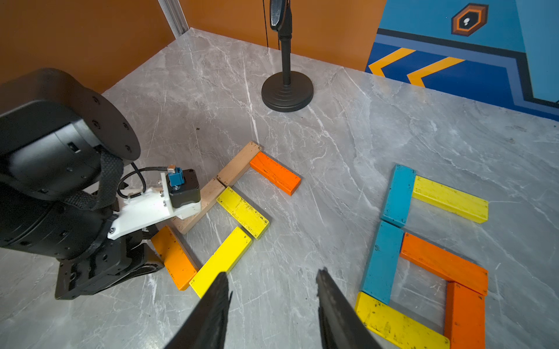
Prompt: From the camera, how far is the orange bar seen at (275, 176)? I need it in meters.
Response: 0.323m.

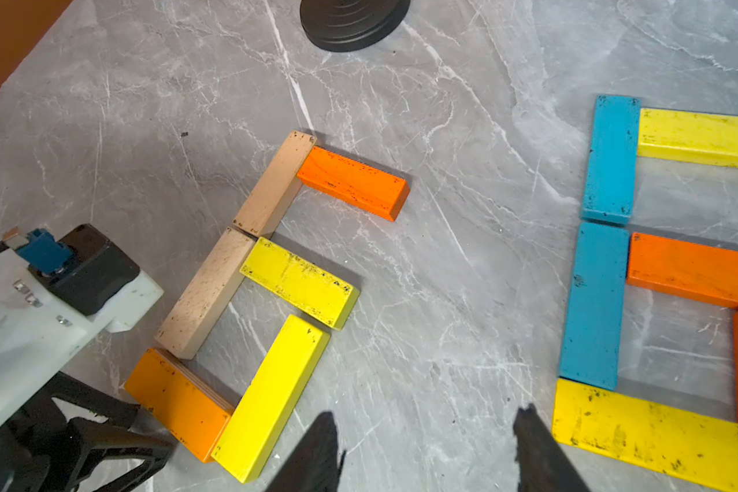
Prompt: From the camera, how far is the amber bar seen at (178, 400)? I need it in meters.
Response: 0.263m.

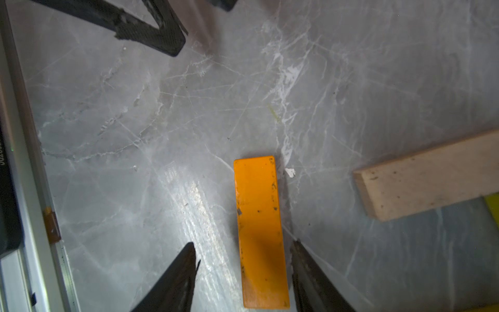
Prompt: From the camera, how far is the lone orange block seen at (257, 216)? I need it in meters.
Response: 0.113m.

